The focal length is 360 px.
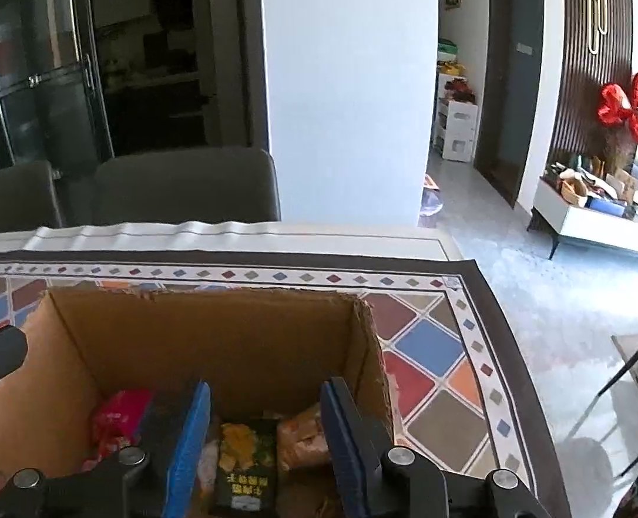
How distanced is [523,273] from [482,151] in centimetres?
172.0

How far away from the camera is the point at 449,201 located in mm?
2506

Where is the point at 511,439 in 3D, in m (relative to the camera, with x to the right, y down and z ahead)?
(0.196, 0.168, 0.288)

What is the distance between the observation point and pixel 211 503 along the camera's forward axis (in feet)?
0.711

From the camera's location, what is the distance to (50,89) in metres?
1.177

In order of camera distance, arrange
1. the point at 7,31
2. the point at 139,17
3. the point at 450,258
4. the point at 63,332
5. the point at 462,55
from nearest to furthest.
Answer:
1. the point at 63,332
2. the point at 450,258
3. the point at 7,31
4. the point at 139,17
5. the point at 462,55

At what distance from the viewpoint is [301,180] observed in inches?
53.34

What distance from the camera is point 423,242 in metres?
0.577

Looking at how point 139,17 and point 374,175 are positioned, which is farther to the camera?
point 139,17

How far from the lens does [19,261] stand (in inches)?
19.65

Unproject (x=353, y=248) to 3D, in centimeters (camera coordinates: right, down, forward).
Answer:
(5.4, -1.7, 55.3)

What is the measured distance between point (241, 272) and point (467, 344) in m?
0.310

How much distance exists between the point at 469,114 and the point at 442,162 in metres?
0.547

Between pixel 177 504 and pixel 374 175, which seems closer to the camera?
pixel 177 504

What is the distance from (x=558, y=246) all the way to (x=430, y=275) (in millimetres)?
2167

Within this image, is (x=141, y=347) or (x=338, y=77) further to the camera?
(x=338, y=77)

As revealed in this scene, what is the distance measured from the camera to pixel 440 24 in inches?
135.00

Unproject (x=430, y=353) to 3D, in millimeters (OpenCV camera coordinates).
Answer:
(126, 102, 380)

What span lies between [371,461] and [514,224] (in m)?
2.620

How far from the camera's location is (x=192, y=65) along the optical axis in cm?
286.7

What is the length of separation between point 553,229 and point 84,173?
260.0 cm

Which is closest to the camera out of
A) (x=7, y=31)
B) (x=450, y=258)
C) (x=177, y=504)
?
(x=177, y=504)

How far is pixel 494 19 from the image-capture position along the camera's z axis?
2407 mm
